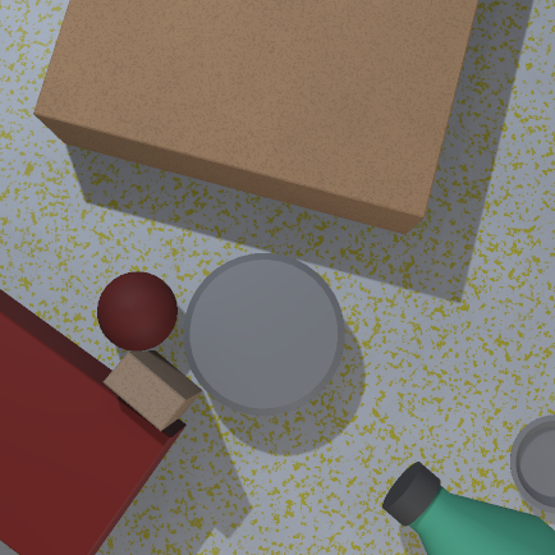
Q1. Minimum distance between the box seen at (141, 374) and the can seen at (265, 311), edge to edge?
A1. 0.4 cm.

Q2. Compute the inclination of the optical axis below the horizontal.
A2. 85°.

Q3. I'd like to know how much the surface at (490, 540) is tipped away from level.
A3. 33°.

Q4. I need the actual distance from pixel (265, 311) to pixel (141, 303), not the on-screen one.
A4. 6.4 cm.

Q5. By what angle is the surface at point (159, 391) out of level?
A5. 0°.

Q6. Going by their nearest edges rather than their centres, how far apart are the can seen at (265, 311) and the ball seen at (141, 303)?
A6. 0.6 cm.

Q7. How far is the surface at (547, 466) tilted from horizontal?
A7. 0°.

